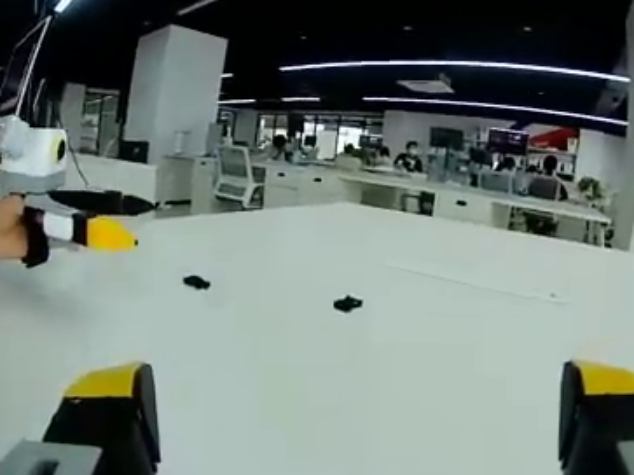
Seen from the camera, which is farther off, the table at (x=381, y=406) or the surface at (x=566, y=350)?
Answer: surface at (x=566, y=350)
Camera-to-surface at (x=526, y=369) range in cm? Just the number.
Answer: 26.9
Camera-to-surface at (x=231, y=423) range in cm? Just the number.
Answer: 20.0
